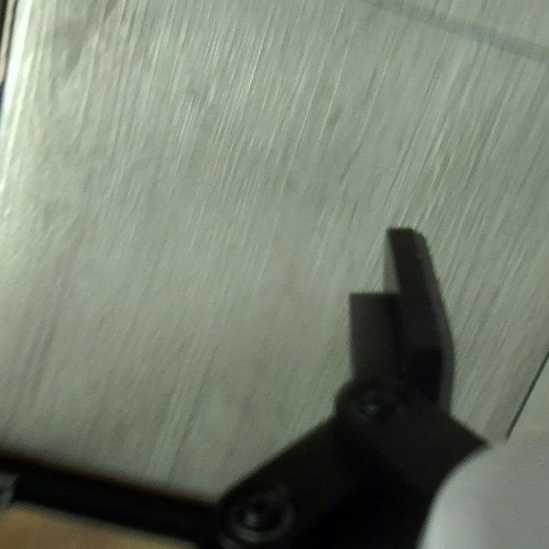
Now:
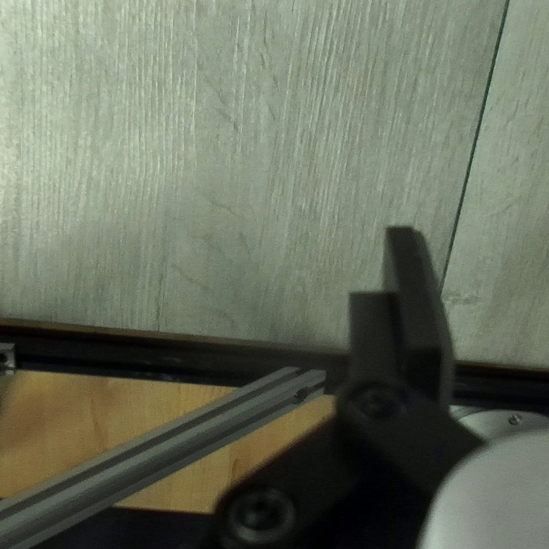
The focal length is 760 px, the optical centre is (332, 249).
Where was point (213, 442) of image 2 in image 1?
out of view
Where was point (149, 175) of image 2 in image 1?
[197, 333]
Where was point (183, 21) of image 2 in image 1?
[268, 192]
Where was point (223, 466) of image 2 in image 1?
out of view
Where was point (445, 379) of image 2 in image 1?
on the gripper
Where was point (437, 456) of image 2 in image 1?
on the gripper
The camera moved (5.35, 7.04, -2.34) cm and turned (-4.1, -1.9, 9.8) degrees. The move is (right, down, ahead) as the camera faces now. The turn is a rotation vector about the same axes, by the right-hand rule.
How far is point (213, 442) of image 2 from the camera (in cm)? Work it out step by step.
Same point in image 1: out of view, so can't triangulate
Depth ~ 43.4 cm
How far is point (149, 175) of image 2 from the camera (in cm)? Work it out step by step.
Same point in image 1: (197, 333)
Lens distortion: small
With the camera's turn undone = (197, 333) rotated by (4.1, 1.9, -9.8) degrees = (235, 298)
Shift in y = 298 - 175 = 123 px
Pixels from centre = 298 - 249 = 49 px
Depth = (focal length * move down - pixels from centre * move ahead) / shift = (760 * 7.04 - 49 * (-2.34)) / 123 = (5350.4 - (-114.66)) / 123 = 5465.06 / 123 = 44.4 cm
